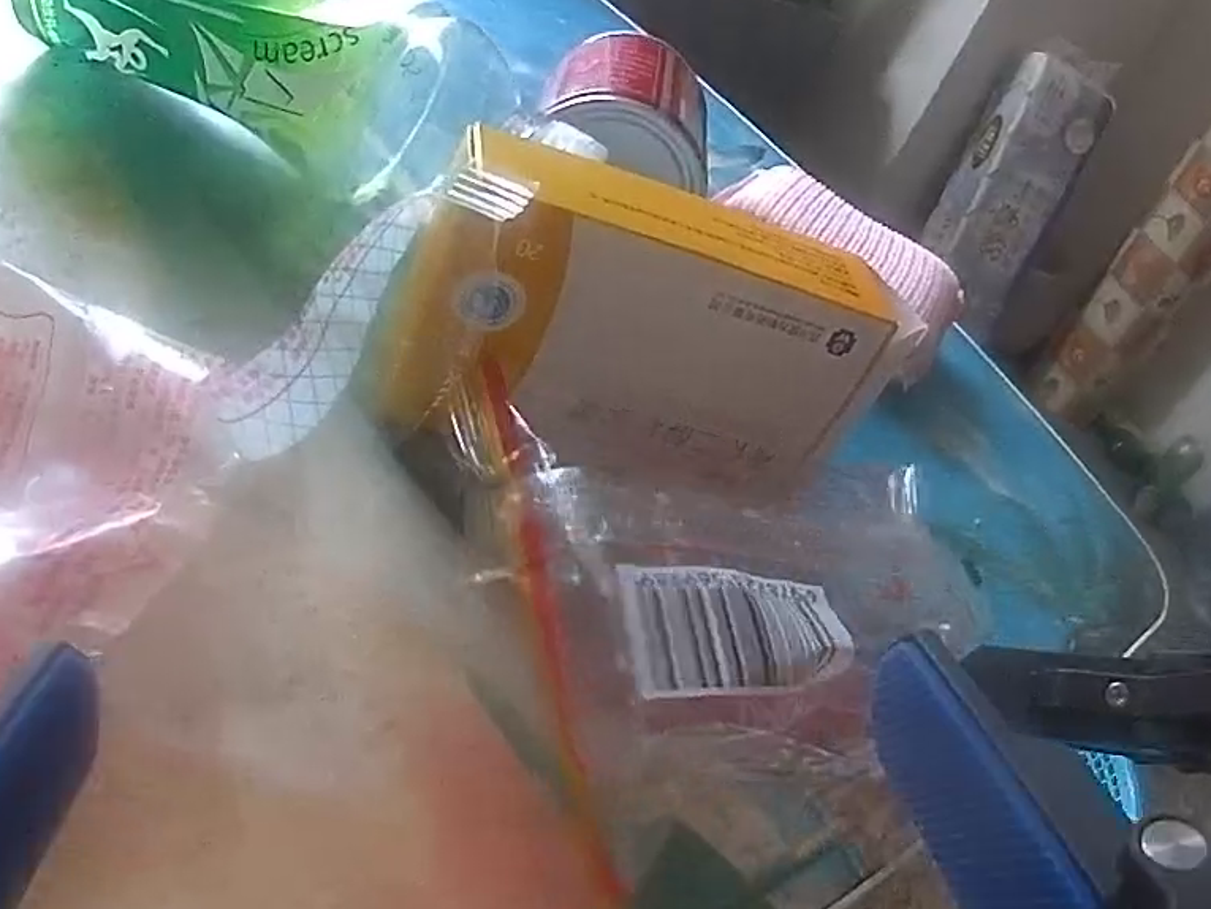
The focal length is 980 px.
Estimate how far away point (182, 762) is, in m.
0.152
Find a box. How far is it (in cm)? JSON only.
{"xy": [654, 327], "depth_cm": 22.5}
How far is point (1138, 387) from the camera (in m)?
1.585
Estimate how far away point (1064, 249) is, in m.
1.592
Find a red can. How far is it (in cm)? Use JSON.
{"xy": [627, 91], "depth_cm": 29.9}
